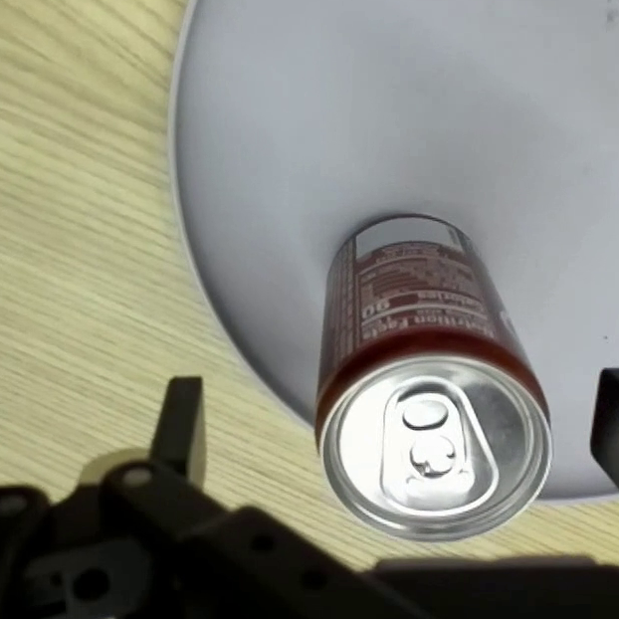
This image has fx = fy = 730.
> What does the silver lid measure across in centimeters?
5.4cm
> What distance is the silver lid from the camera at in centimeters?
17.2cm
